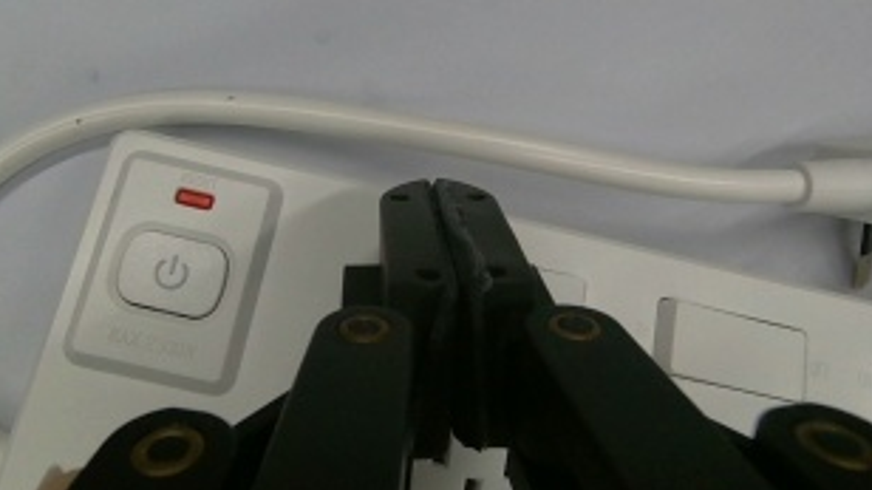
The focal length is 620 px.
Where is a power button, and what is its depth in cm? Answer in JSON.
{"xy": [171, 264], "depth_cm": 10.6}
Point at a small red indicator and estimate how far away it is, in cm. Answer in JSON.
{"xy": [188, 196], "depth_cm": 10.9}
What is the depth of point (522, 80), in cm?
14.7
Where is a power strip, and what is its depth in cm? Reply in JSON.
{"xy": [176, 335], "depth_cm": 10.4}
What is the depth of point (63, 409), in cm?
10.1
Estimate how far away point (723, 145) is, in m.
0.15
